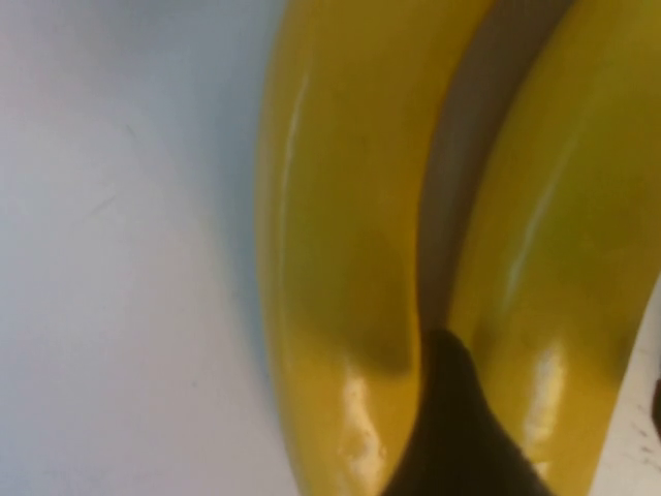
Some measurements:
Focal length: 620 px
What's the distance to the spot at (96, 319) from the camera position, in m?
about 0.181 metres
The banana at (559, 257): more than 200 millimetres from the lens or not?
no
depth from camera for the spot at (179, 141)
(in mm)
about 166 millimetres
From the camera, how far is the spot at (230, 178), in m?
about 0.167 metres
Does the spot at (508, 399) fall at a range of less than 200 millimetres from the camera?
yes
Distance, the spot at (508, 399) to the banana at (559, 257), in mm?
about 31 millimetres
